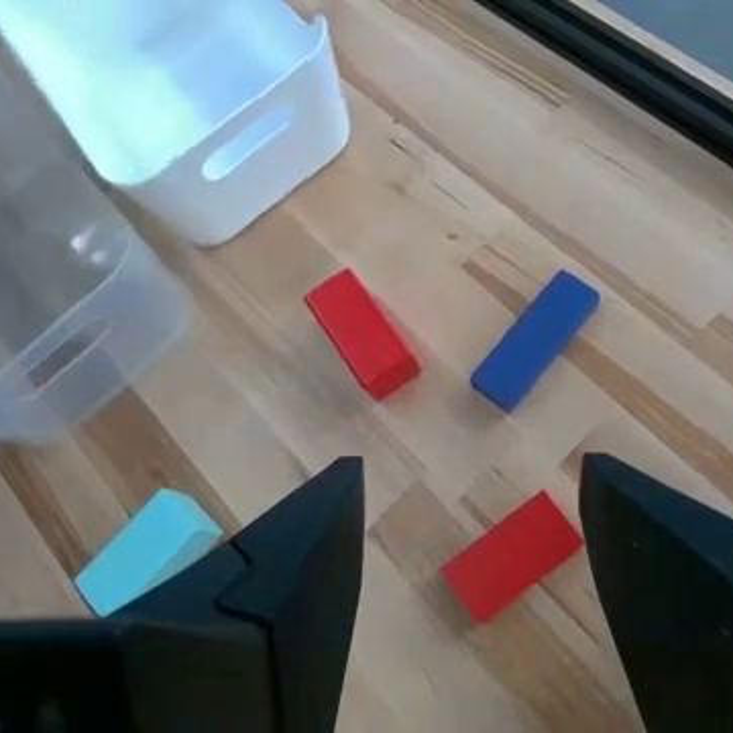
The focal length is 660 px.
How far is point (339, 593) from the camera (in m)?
0.085
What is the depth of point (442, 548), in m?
0.321
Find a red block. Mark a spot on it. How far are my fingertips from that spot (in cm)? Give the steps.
Where the fingertips would meet: at (483, 481), depth ≈ 10.9 cm
Red block: at (530, 542), depth ≈ 30.0 cm
Ahead = object depth − fingertip depth = 30.0 − 10.9 = 19.1 cm
Right of the fingertips ≈ 4.0 cm
Down from the fingertips ≈ 6.0 cm
Distance = √(ahead² + right² + down²) = √(19.1² + 4.0² + 6.0²) = 20.4 cm
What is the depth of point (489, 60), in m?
0.407
